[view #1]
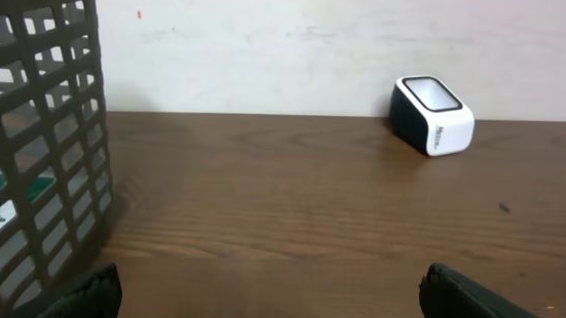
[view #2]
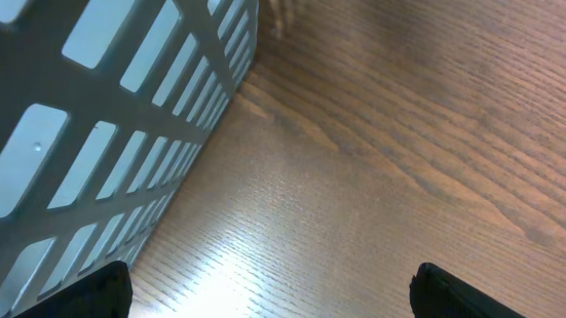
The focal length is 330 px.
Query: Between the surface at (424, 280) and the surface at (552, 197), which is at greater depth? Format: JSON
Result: {"result": "surface at (552, 197)"}
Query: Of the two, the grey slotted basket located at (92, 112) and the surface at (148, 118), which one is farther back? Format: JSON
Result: {"result": "surface at (148, 118)"}
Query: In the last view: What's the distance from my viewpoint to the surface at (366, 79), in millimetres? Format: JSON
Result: {"result_mm": 278}
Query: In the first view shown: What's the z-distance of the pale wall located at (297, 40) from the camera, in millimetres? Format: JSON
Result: {"result_mm": 553}
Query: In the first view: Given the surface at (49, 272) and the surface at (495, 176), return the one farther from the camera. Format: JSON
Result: {"result": "surface at (495, 176)"}
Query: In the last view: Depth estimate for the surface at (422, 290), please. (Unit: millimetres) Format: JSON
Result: {"result_mm": 91}
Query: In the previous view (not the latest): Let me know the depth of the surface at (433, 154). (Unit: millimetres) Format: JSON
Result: {"result_mm": 501}
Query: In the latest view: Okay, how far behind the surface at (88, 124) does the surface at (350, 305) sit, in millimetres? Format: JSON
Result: {"result_mm": 179}
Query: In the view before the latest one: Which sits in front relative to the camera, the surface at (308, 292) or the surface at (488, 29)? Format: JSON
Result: {"result": "surface at (308, 292)"}
